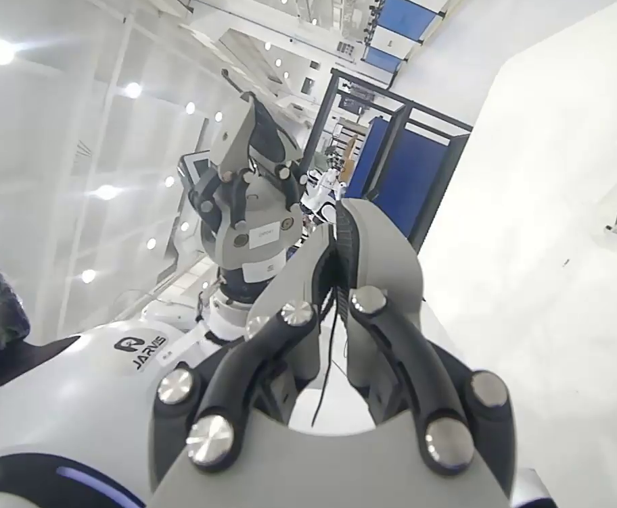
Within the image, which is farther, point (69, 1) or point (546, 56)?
point (69, 1)

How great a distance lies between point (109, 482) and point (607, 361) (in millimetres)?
500

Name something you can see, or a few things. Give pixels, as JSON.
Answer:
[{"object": "thin black zip tie strip", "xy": [329, 346]}]

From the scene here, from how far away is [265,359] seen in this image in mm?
79

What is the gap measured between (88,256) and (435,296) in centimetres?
527.5

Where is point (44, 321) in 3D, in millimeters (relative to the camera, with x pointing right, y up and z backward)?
(-3475, -907, -4384)

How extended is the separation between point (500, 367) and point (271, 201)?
0.403 metres

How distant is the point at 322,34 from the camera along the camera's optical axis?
476.3 centimetres

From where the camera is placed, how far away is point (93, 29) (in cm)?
330.9

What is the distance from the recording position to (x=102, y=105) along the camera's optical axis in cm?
385.1

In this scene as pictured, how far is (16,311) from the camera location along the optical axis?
18.34 inches

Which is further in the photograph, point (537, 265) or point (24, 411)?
point (537, 265)

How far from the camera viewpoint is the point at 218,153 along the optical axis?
0.203 m

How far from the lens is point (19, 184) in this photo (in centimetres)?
338.6

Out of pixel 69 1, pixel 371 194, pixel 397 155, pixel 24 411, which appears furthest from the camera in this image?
pixel 69 1

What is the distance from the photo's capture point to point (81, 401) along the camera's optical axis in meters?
0.374

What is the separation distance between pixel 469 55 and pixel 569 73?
3095mm

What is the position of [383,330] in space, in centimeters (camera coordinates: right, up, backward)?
(2.0, -1.9, -8.2)
